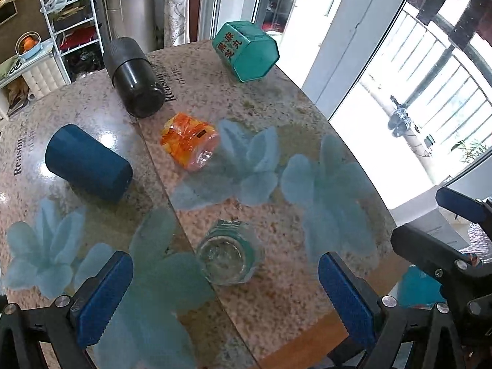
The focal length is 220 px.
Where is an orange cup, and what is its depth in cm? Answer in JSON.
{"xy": [188, 141], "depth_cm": 25.6}
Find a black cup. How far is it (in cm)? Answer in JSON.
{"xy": [134, 79], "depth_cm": 28.7}
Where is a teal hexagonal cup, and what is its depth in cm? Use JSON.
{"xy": [246, 50], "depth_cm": 33.0}
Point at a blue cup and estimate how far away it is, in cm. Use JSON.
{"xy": [88, 163], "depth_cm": 22.9}
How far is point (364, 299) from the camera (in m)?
0.067
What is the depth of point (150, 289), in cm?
24.0
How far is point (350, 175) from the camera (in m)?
0.350
